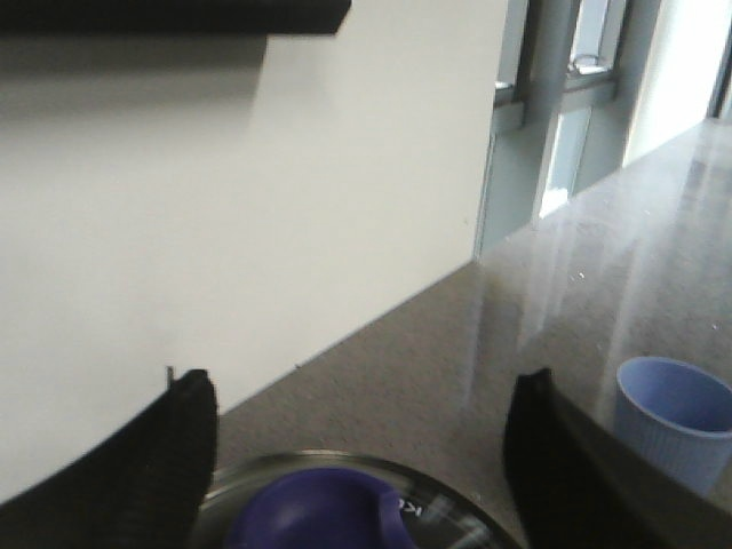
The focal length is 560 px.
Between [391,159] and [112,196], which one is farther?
[391,159]

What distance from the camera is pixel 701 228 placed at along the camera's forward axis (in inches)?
38.67

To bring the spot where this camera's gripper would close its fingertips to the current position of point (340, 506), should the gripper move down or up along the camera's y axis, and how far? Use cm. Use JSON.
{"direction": "down", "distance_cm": 4.9}

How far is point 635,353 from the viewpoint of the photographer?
615 millimetres

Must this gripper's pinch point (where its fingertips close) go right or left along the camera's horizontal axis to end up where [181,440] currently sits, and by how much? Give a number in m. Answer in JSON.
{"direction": "left", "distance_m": 0.028}

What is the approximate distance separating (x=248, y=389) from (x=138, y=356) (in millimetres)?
126

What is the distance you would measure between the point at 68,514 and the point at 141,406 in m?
0.394

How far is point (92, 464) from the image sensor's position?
0.247 ft

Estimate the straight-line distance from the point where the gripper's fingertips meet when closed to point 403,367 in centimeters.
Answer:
45.4

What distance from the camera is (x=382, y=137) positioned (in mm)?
550

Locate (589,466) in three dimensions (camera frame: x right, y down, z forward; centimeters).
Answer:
(3.1, 3.0, 7.9)

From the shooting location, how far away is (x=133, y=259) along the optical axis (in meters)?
0.377

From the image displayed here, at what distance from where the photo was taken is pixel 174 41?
0.351 metres

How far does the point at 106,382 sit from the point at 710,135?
1.899 meters

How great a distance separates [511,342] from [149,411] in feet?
1.861

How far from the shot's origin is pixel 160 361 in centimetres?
42.3

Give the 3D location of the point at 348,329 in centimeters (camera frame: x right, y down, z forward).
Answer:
(-2.0, 8.4, 60.6)

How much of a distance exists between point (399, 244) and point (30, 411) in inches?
15.36

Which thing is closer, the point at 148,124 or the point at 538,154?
the point at 148,124

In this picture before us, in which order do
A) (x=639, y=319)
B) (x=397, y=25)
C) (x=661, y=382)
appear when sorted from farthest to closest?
(x=639, y=319), (x=397, y=25), (x=661, y=382)

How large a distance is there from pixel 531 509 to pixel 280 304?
42.2 centimetres

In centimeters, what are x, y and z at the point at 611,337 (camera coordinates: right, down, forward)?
(27.6, 9.7, 64.1)

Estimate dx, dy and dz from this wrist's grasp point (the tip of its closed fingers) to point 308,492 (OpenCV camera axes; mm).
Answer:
(-19, 45, 68)

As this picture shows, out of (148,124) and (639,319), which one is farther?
(639,319)

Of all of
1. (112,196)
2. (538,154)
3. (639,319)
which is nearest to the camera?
(112,196)

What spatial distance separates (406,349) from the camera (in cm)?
59.0

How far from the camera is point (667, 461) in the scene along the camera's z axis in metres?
0.381
